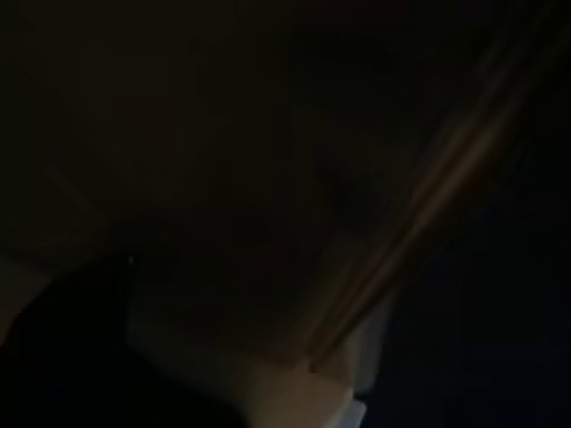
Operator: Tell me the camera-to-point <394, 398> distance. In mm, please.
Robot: 637 millimeters
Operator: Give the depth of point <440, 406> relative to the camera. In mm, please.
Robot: 636 millimeters
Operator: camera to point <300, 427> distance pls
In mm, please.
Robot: 628 millimeters
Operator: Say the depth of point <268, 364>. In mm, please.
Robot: 637 millimeters
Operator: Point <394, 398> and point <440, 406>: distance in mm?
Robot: 38 millimeters
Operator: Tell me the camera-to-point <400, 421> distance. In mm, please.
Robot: 632 millimeters
